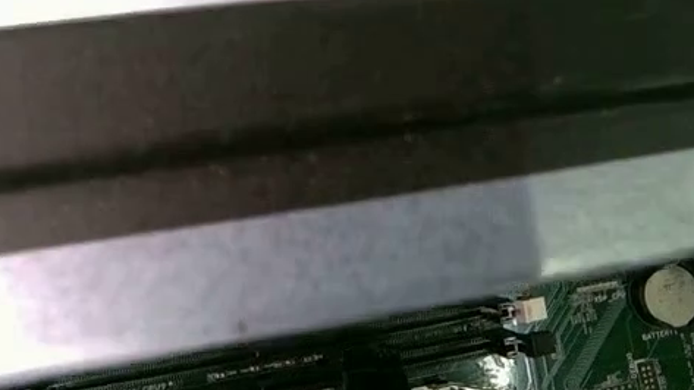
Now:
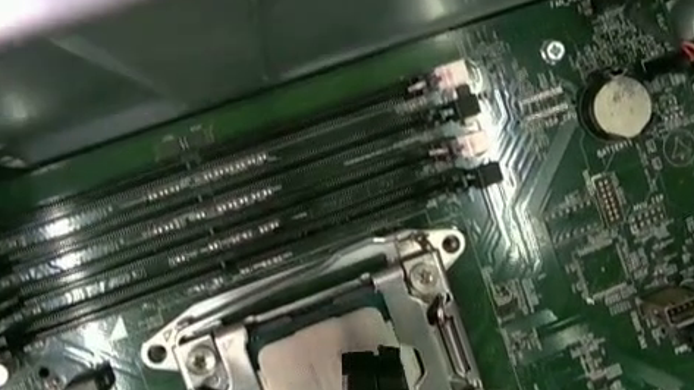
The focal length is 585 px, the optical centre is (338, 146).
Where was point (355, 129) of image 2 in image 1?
hidden
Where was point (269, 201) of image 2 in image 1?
[318, 332]
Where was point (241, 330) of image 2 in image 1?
out of view
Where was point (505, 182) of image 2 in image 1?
[554, 354]
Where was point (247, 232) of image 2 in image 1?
[290, 360]
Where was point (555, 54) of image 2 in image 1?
hidden
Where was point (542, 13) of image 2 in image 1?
hidden
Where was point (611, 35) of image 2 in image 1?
hidden
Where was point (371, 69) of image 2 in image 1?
hidden
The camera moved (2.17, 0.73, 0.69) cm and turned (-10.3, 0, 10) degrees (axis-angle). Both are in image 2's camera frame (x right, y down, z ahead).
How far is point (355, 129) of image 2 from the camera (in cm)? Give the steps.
Same point in image 1: hidden, so can't triangulate
Depth by eye ~ 17.7 cm
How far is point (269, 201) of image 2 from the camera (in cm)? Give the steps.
Same point in image 1: (318, 332)
Lens distortion: small
With the camera's turn undone = (318, 332) rotated by (10.3, 0, -10) degrees = (341, 222)
Disparity in x = 341 - 269 = 72 px
Pixels from centre = 341 - 338 = 3 px
Depth = (focal length * move right - pixels from centre * move ahead) / disparity = (585 * 2.17 - 3 * 0.69) / 72 = (1269.45 - 2.07) / 72 = 1267.38 / 72 = 17.6 cm
